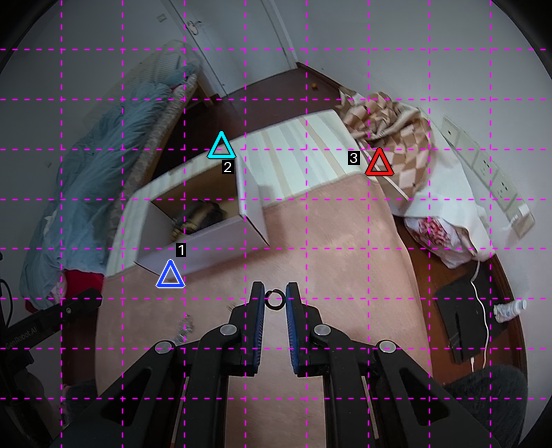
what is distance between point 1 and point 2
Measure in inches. Approx. 51.3 in.
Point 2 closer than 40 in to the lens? Nope.
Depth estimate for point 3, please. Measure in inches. Approx. 23.8 in.
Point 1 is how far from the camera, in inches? Approx. 11.4 in.
